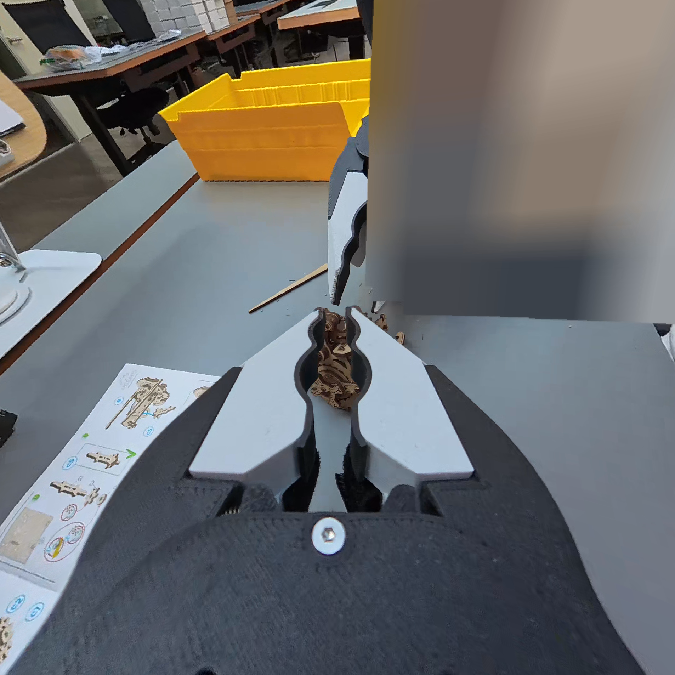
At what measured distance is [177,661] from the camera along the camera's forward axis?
38 millimetres

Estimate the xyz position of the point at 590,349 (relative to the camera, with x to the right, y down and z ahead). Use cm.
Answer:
(19.9, 0.9, 22.5)

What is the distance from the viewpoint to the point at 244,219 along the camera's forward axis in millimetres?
409

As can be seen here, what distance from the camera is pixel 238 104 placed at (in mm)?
563

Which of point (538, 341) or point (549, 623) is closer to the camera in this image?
point (549, 623)

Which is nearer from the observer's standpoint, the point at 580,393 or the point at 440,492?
the point at 440,492

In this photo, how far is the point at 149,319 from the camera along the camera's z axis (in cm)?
30.6

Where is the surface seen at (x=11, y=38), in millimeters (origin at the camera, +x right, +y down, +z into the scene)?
(-3393, -3109, 2959)

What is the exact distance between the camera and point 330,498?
0.185 meters

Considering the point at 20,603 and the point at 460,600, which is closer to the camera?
the point at 460,600

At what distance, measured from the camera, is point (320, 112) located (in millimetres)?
365

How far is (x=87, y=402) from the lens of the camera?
9.91 inches

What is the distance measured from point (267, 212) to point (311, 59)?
18.021ft

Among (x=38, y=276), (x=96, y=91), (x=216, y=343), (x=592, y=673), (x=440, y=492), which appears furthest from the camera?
(x=96, y=91)

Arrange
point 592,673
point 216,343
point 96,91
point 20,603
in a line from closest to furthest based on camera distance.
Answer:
point 592,673
point 20,603
point 216,343
point 96,91

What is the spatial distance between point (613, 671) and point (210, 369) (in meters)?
0.266

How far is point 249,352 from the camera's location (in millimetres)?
264

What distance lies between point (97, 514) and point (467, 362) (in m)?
0.289

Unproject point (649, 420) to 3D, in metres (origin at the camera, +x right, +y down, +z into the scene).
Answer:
(0.206, 0.055, 0.189)

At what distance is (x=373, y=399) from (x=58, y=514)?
255 mm

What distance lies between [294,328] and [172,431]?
0.057 meters

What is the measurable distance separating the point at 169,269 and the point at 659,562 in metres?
0.475

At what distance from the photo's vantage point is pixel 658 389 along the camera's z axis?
0.657 ft
